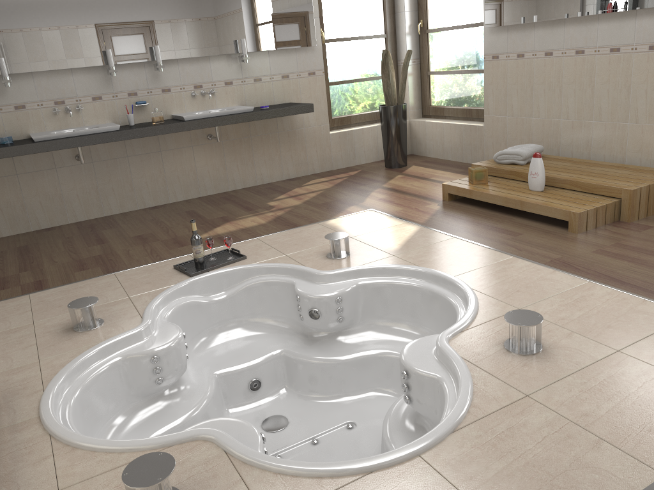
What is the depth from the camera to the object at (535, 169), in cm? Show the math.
Edge pixels: (536, 152), (536, 191)
True size parallel to the image plane ≈ 28.1 cm
Size in the image = 191 - 152 = 39 px
Focal length ≈ 570 px
Depth = focal length * true size / size in the image = 570 * 28.1 / 39 = 410.7 cm
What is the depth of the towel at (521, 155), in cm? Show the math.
Edge pixels: (493, 156), (542, 151)
True size parallel to the image plane ≈ 41.5 cm
Size in the image = sqrt((542 - 493)^2 + (156 - 151)^2) = 49 px
Depth = focal length * true size / size in the image = 570 * 41.5 / 49 = 482.8 cm
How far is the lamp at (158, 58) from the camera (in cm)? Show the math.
Edge pixels: (155, 45), (160, 71)
True size parallel to the image plane ≈ 23.6 cm
Size in the image = sqrt((160 - 155)^2 + (71 - 45)^2) = 26 px
Depth = focal length * true size / size in the image = 570 * 23.6 / 26 = 517.4 cm
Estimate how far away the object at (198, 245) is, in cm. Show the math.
Edge pixels: (193, 219), (201, 270)
True size parallel to the image plane ≈ 32.2 cm
Size in the image = sqrt((201 - 193)^2 + (270 - 219)^2) = 52 px
Depth = focal length * true size / size in the image = 570 * 32.2 / 52 = 353.0 cm
